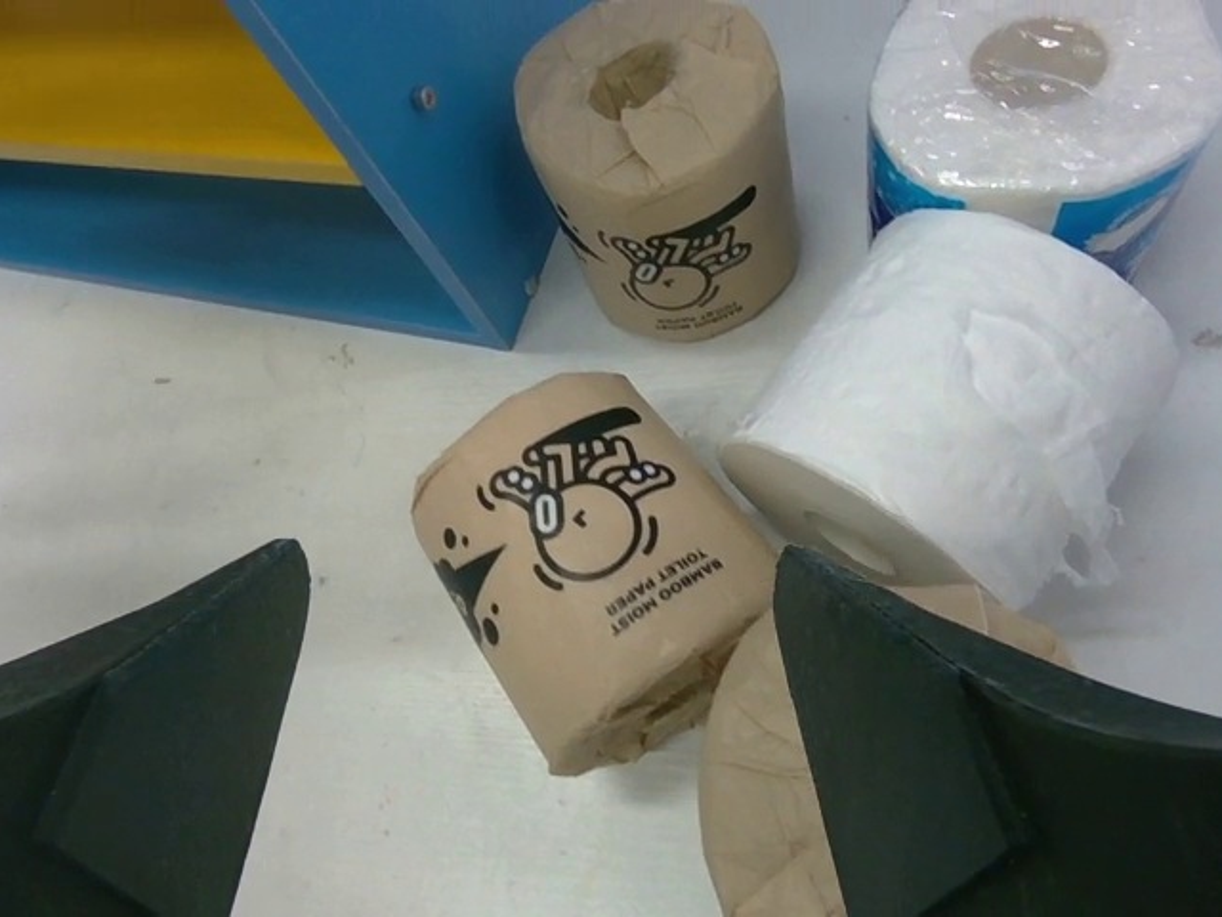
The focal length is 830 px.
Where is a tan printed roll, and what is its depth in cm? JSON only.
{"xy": [594, 564], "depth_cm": 26.2}
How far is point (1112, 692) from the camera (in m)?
0.082
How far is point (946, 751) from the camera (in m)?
0.085
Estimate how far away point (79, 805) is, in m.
0.076
